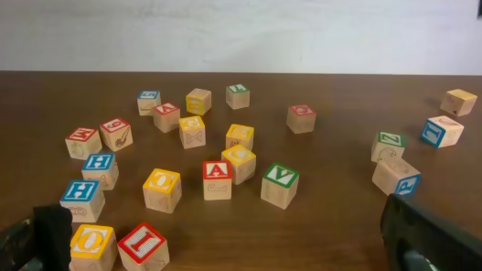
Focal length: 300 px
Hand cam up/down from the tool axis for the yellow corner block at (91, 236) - Down.
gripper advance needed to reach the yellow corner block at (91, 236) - 106 millimeters.
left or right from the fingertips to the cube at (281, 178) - Right.
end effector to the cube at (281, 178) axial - 176 millimeters.
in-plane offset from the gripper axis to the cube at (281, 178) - Right 67 millimeters and down 123 millimeters.
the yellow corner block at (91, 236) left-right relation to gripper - Left.
